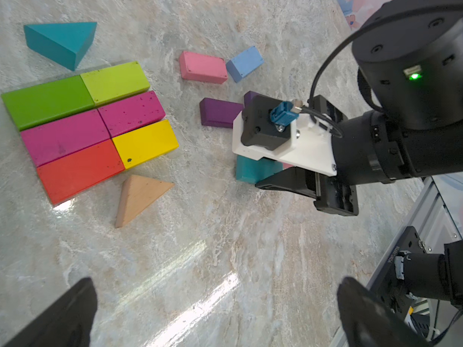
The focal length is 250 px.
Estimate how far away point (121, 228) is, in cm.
22.8
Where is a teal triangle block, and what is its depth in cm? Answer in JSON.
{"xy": [62, 41], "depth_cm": 21.7}
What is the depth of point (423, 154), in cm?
18.4
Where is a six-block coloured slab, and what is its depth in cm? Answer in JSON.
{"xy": [66, 135], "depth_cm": 21.2}
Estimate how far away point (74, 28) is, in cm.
22.5
